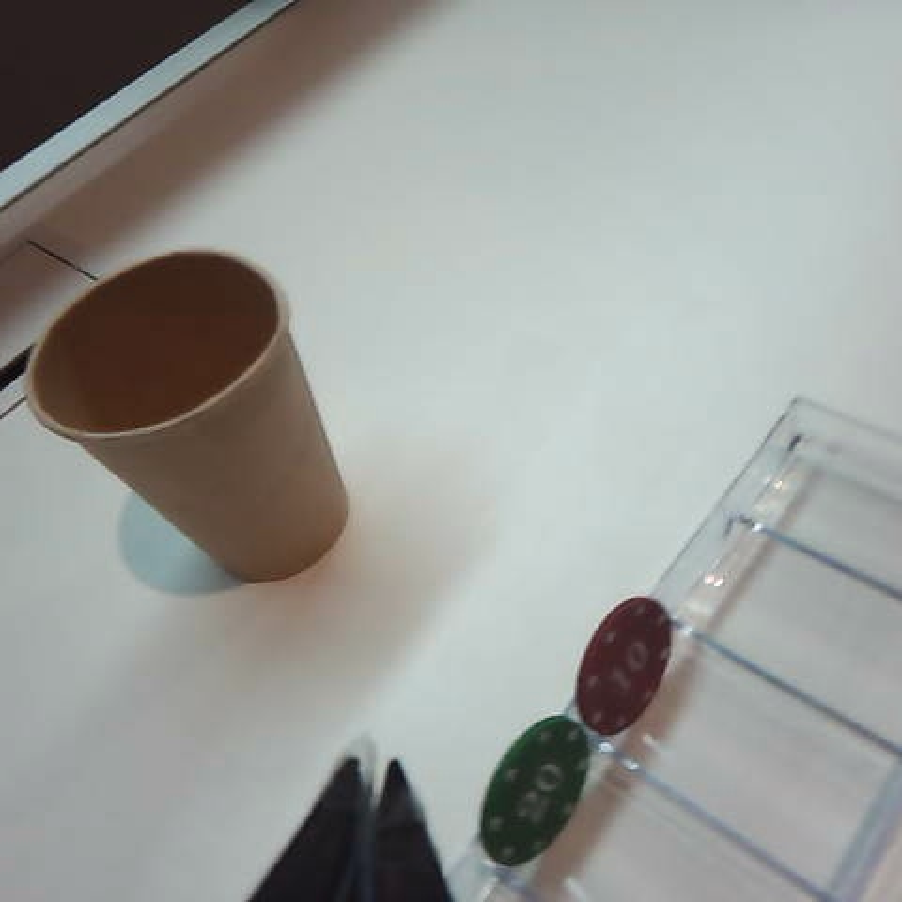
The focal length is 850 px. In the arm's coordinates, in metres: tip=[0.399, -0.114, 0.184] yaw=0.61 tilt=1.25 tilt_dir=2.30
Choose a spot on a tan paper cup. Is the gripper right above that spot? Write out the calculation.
Tan paper cup: pixel (202, 423)
Spot straight below the gripper: below the image
Error right in the image ≈ -0.073 m
Error up in the image ≈ 0.115 m
Image right, in the arm's axes = (cos(yaw), sin(yaw)) = (cos(0.61), sin(0.61)) = (0.820, 0.573)
Image up, in the arm's axes = (-sin(yaw), cos(yaw)) = (-0.573, 0.820)
Move = error right × image right + error up × image up = -0.073 × (0.820, 0.573) + 0.115 × (-0.573, 0.820) = (-0.126, 0.052) m
Target = tip + move = (0.399, -0.114) + (-0.126, 0.052) = (0.273, -0.062) m
Length of the move = √((-0.126)² + 0.052²) = 0.136 m
Lined up (within 0.02 m)? 0.136 ≥ 0.02, so no
